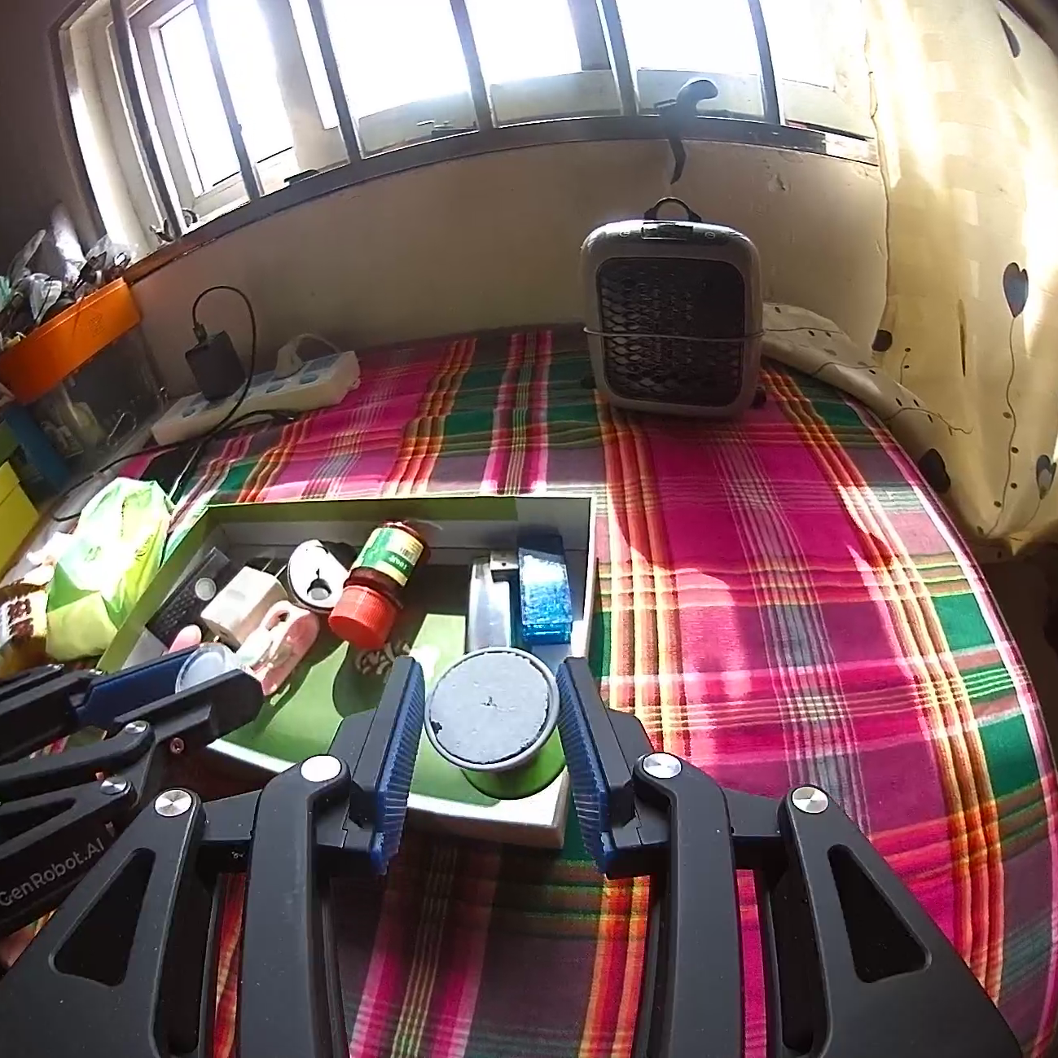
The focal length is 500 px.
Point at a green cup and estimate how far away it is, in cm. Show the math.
Position in the image: (494, 721)
Opposite edges: (426, 729), (556, 718)
Apparent size = √((556 − 426)² + (729 − 718)²) = 130 px
Actual size ≈ 2.8 cm
Depth = focal length × actual size ÷ apparent size = 500 × 2.8 ÷ 130 = 10.8 cm
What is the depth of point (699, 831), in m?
0.06
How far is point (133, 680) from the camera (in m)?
0.14
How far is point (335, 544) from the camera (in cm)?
26.2
